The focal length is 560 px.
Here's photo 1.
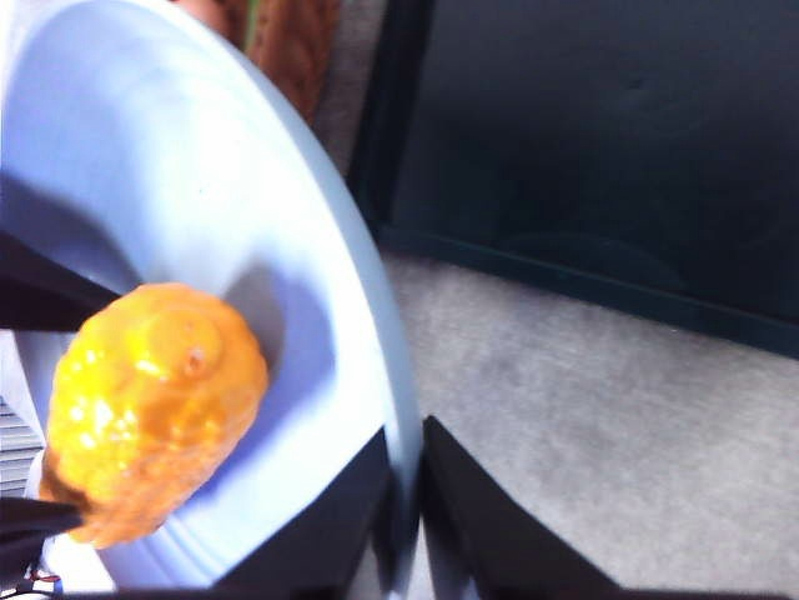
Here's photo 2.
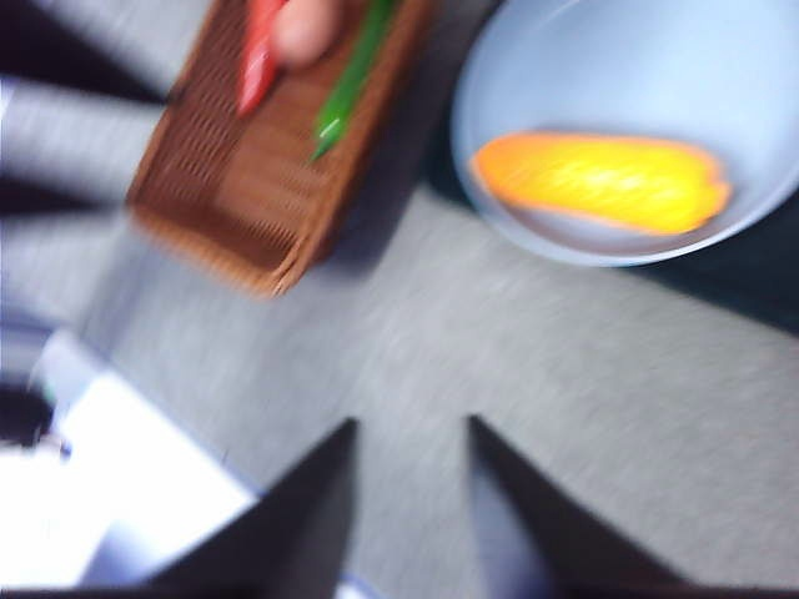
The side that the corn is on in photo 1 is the left.
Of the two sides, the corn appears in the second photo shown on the right.
